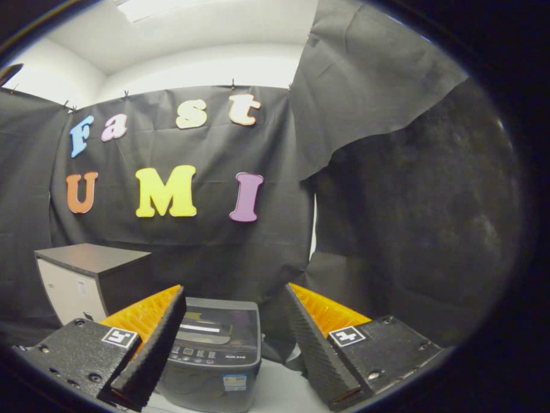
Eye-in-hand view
nearer to lens (the surface at (328, 139) / the surface at (202, 109)) - the surface at (328, 139)
viewer distance to the surface at (161, 100) - 89.7 cm
the surface at (173, 191) camera range - 93.7 cm
